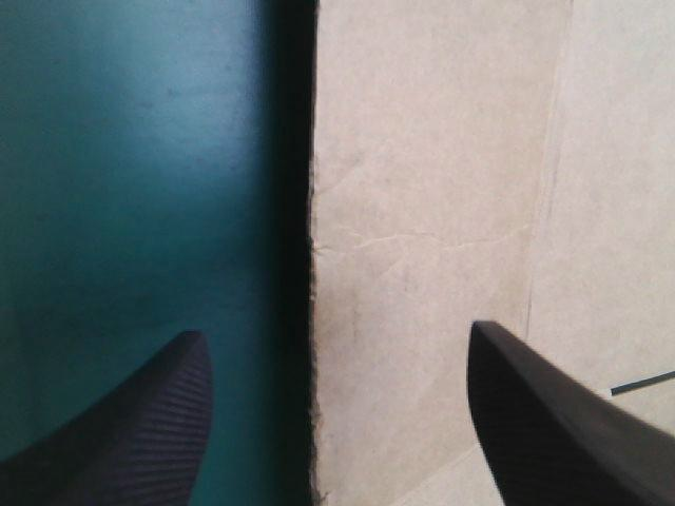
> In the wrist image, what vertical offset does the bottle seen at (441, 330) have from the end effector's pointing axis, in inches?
I don't see any bottle in this image.
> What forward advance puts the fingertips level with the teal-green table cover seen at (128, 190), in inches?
1.2 inches from the fingertips.
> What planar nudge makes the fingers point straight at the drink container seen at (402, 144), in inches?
I can't see the drink container here.
